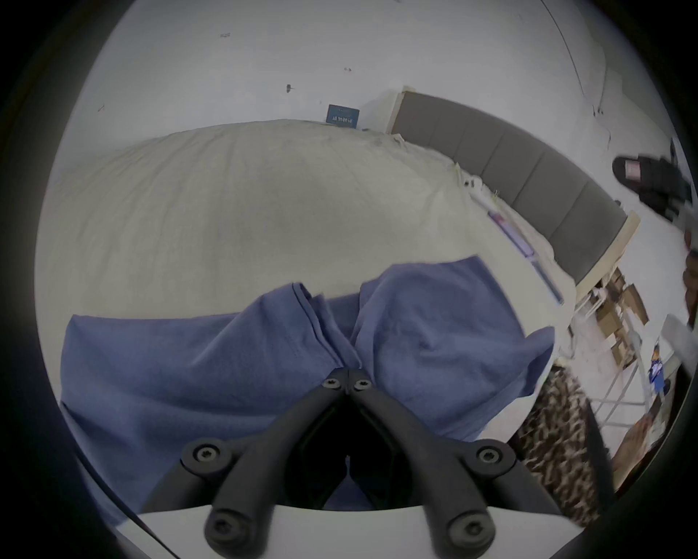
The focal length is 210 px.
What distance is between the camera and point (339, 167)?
0.38 metres

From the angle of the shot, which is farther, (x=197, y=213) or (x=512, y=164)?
(x=512, y=164)

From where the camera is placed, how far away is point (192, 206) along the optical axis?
20.4 centimetres

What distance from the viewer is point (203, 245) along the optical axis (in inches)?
6.82

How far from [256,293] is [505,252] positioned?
458 millimetres

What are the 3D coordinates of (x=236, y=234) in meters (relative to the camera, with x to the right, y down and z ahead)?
(-0.121, -0.049, 0.195)

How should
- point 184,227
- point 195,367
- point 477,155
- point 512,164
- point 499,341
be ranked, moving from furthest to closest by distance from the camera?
point 477,155
point 512,164
point 184,227
point 499,341
point 195,367

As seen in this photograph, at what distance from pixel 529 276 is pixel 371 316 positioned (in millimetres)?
408

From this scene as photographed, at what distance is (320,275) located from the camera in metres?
0.19

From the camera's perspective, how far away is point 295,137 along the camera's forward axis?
0.49 metres

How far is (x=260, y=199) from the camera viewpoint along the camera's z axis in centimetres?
24.4

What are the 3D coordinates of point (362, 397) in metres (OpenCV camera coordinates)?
(0.006, 0.050, 0.079)

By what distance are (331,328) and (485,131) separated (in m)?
0.84

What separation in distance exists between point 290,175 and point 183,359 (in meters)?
0.31

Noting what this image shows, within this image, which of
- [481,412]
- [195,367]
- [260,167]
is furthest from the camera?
[260,167]

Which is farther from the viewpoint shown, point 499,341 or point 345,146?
point 345,146

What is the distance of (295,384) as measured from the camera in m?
0.11

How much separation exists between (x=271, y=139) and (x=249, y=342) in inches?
21.92

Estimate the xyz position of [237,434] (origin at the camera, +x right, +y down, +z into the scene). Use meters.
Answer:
(-0.068, 0.093, 0.089)

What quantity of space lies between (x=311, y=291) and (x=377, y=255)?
0.09m

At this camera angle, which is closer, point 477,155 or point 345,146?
point 345,146

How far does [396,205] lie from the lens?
0.33 meters

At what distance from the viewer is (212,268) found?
16.2cm
